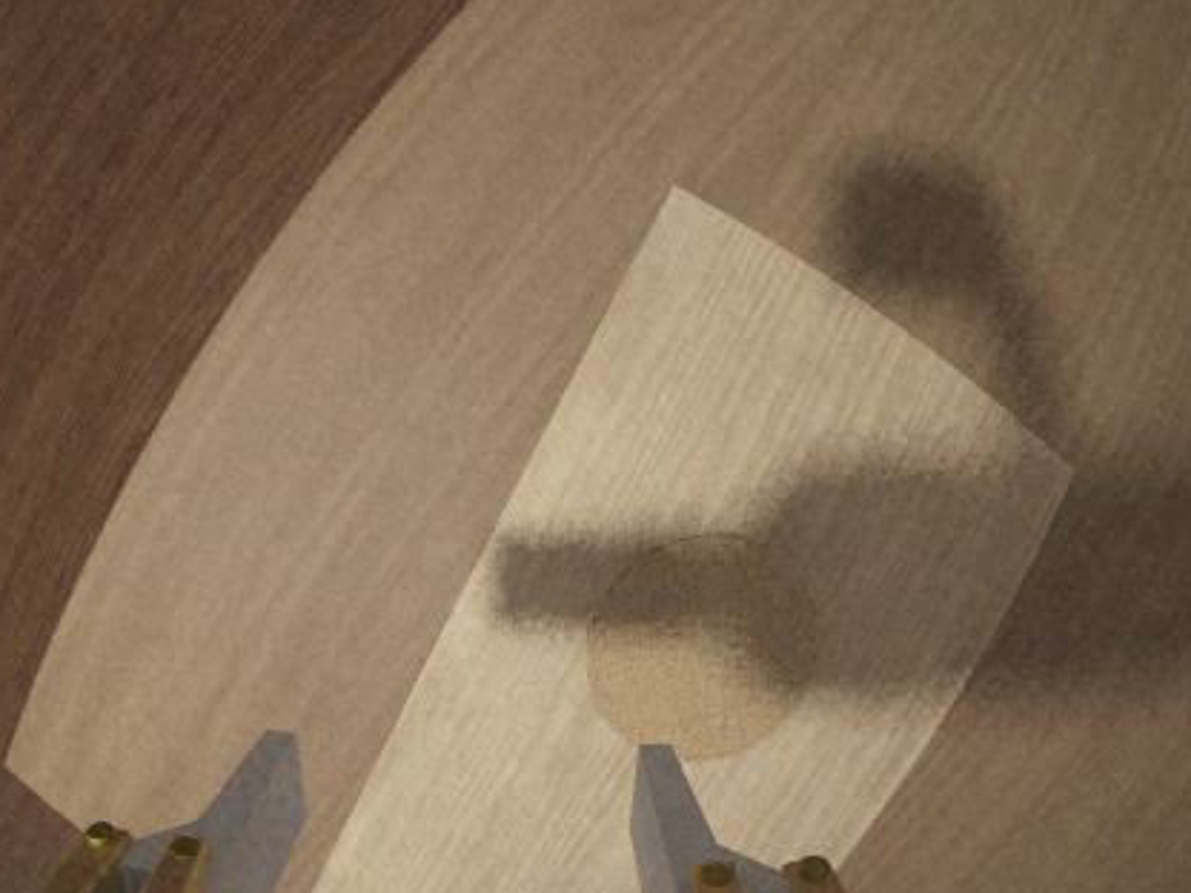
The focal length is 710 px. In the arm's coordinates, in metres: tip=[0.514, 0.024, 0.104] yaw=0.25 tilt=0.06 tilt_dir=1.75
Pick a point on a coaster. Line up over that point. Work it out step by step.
Coaster: at (702, 648)
Going straight down, the gripper lands at: (492, 598)
Offset right in the image ≈ 0.078 m
Offset up in the image ≈ -0.017 m
Image right, in the arm's axes = (cos(yaw), sin(yaw)) = (cos(0.25), sin(0.25)) = (0.969, 0.247)
Image up, in the arm's axes = (-sin(yaw), cos(yaw)) = (-0.247, 0.969)
Move = offset right × image right + offset up × image up = 0.078 × (0.969, 0.247) + (-0.017) × (-0.247, 0.969) = (0.080, 0.003) m
Target = tip + move = (0.514, 0.024) + (0.080, 0.003) = (0.594, 0.027) m
Distance to move = √(0.080² + 0.003²) = 0.080 m
Lined up already (within 0.02 m)? 0.080 ≥ 0.02, so no
